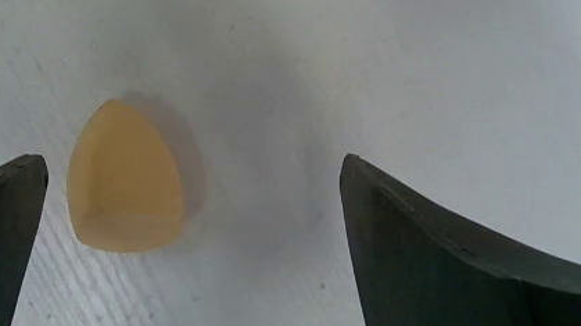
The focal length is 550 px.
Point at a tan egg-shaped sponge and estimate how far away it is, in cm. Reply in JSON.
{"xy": [124, 182], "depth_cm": 17.8}
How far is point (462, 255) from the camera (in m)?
0.081
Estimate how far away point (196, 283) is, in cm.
21.3
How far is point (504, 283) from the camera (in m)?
0.067
